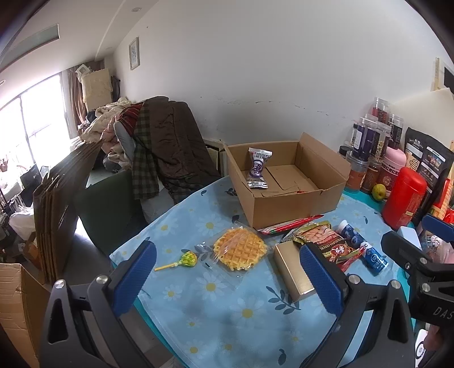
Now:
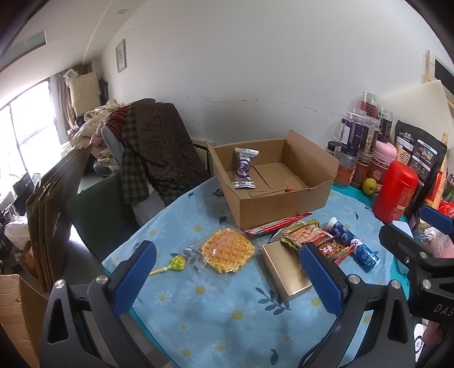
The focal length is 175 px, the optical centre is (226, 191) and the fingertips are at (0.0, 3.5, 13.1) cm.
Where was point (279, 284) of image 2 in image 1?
[290, 283]
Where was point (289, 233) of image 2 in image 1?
[302, 233]
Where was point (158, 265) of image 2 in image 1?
[168, 261]
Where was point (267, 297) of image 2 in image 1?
[277, 297]
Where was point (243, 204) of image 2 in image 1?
[257, 202]
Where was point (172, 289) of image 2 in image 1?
[182, 284]
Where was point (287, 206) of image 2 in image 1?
[299, 207]
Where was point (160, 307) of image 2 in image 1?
[169, 303]
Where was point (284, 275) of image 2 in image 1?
[296, 274]
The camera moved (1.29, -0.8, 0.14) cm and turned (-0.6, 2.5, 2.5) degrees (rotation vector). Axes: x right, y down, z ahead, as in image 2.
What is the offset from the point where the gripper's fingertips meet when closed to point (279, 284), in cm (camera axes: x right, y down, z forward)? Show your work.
Match in image 1: (290, 283)
Lens distortion: too large to triangulate
Depth: about 22.6 cm
Right of the camera: about 8.0 cm
Down from the camera: about 13.9 cm
From the fingertips = (right, down, depth) - fingertips = (8.0, 13.9, 22.6) - (0.0, 3.5, 13.1) = (8.0, 10.4, 9.5) cm
Between the fingers? no
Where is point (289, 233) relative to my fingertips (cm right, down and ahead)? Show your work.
Match in image 1: (302, 233)
Lens distortion: small
Corrected for the turn = (302, 233) rotated by (0.6, -2.5, -2.5) degrees = (295, 227)
Disparity in x = 295 - 289 = 6 px, too small to triangulate
Depth: about 27.5 cm
Right of the camera: about 10.7 cm
Down from the camera: about 7.0 cm
From the fingertips = (right, down, depth) - fingertips = (10.7, 7.0, 27.5) - (0.0, 3.5, 13.1) = (10.7, 3.5, 14.4) cm
Between the fingers? no
